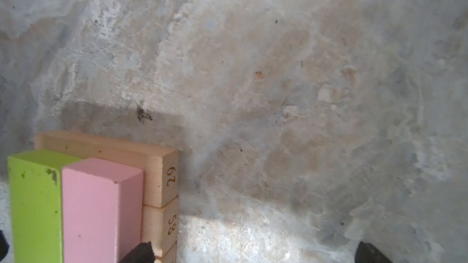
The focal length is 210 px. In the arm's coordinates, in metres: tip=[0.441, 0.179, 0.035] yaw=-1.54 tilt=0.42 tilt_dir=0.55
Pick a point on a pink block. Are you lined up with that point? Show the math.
Pink block: pixel (101, 186)
Spot straight below the gripper: (257, 235)
Error right in the picture ≈ -0.062 m
Error up in the picture ≈ 0.030 m
Picture right, in the arm's axes = (cos(yaw), sin(yaw)) = (cos(-1.54), sin(-1.54)) = (0.031, -1.000)
Picture up, in the arm's axes = (-sin(yaw), cos(yaw)) = (1.000, 0.031)
Move = error right × picture right + error up × picture up = -0.062 × (0.031, -1.000) + 0.030 × (1.000, 0.031) = (0.028, 0.063) m
Goal = tip + move = (0.441, 0.179) + (0.028, 0.063) = (0.469, 0.242) m
Length of the move = √(0.028² + 0.063²) = 0.069 m
Lined up (within 0.02 m)? 0.069 ≥ 0.02, so no
